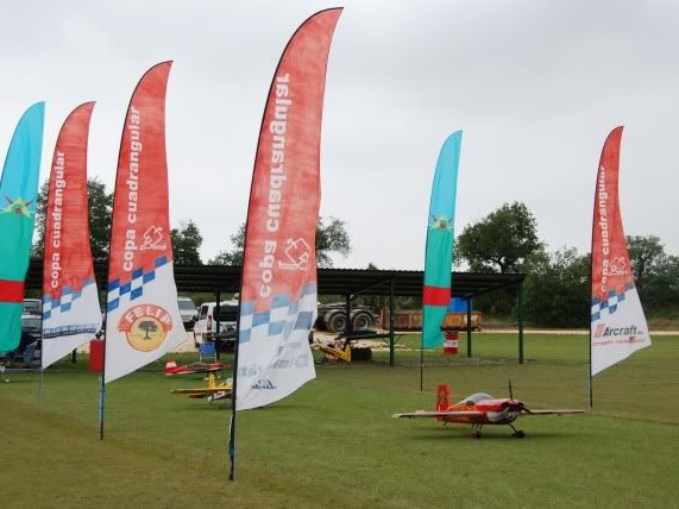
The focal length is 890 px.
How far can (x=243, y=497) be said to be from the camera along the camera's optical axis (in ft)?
28.7

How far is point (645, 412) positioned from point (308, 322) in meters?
9.77

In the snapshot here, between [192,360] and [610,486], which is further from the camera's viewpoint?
[192,360]

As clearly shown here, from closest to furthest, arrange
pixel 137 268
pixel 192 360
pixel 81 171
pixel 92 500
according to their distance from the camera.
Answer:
pixel 92 500 < pixel 137 268 < pixel 81 171 < pixel 192 360

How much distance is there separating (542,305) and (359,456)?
229 feet

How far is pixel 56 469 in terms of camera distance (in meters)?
10.3

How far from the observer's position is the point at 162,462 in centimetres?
1083

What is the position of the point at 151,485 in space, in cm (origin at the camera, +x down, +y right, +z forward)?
(242, -196, 933)

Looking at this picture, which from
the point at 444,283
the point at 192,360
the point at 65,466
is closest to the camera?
the point at 65,466

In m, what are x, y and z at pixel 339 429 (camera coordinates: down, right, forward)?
(2.75, 0.00, 13.96)

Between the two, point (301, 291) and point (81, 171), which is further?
point (81, 171)

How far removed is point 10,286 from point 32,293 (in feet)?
192

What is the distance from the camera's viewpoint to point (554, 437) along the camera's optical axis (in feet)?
43.5

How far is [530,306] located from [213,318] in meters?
44.5

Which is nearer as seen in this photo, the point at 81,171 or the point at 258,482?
the point at 258,482

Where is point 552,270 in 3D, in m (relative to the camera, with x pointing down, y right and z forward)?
(1.43, 18.96, 79.31)

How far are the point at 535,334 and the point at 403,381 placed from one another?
39073mm

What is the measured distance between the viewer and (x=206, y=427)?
1433cm

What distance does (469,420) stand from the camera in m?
13.5

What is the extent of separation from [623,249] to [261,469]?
9.73 meters

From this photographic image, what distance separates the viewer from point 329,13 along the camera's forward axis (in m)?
9.91

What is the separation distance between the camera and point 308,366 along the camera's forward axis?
9627 millimetres

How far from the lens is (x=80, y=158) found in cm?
1722
